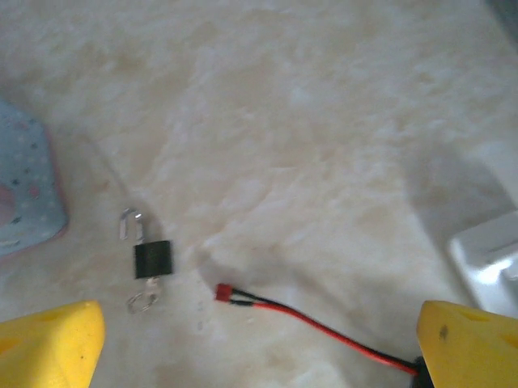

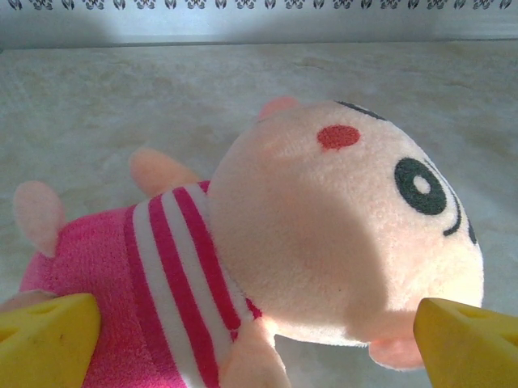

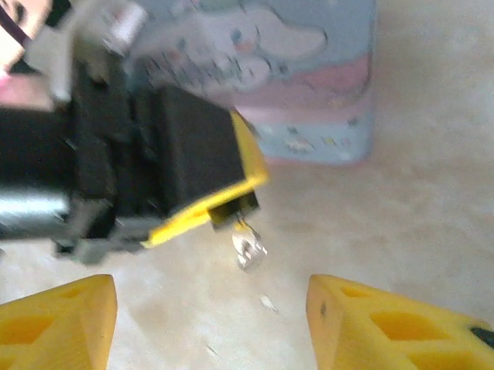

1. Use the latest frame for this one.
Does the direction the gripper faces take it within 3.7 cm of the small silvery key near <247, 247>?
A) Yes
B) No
B
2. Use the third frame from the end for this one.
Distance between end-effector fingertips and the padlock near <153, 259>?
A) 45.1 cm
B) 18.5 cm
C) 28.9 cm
B
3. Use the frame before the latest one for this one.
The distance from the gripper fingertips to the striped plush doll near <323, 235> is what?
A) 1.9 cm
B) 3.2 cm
B
